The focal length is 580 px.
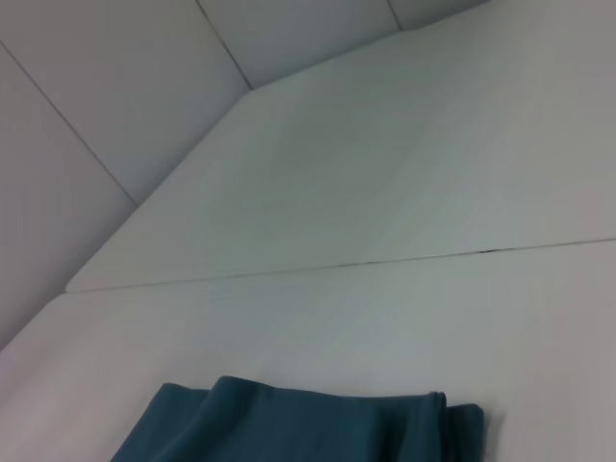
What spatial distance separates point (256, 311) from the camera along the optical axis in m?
0.57

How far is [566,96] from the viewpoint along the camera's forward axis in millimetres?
575

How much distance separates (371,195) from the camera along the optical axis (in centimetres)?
62.6

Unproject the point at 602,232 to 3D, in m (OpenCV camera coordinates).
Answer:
(0.202, -0.001, 0.412)

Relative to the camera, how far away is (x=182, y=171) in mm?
1072

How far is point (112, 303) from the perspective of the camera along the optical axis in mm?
770

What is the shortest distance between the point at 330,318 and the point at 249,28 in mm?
825

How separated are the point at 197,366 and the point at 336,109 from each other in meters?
0.49

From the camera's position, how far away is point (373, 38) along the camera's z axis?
3.450 feet

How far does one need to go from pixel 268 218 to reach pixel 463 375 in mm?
388

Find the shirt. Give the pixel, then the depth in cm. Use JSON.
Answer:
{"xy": [290, 423], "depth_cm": 38.4}

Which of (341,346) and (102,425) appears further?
(102,425)

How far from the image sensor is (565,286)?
0.39 metres

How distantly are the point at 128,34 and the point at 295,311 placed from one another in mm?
750

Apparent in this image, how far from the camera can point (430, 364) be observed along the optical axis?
0.40 m

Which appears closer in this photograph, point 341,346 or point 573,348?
point 573,348

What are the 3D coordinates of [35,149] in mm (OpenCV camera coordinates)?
(-442, -133, 935)

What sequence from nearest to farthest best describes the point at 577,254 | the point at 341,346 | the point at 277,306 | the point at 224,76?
the point at 577,254 < the point at 341,346 < the point at 277,306 < the point at 224,76
